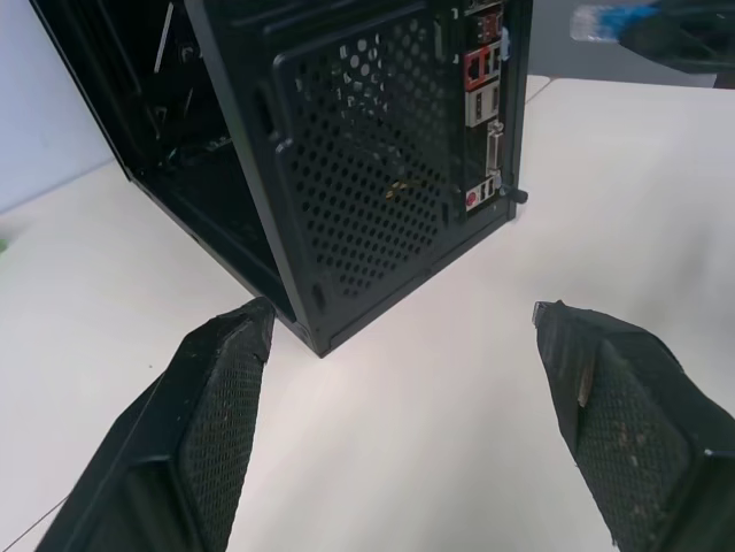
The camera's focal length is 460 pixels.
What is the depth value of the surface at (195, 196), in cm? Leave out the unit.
42
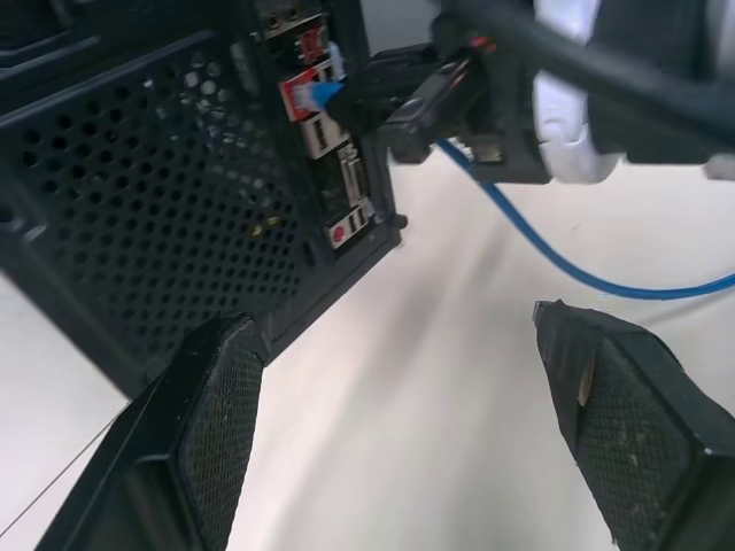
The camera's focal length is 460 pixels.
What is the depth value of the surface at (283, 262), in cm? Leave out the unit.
24
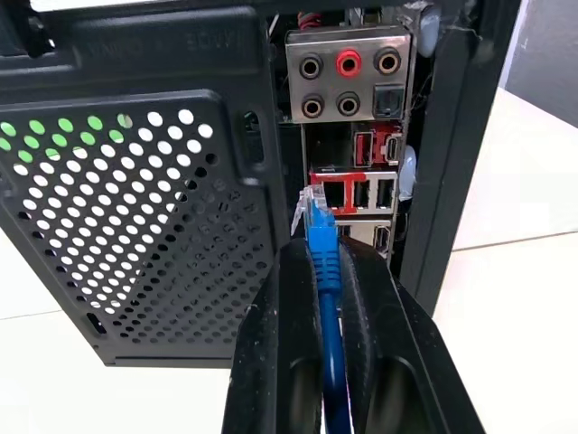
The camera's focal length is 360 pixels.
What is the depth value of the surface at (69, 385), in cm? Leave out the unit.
21
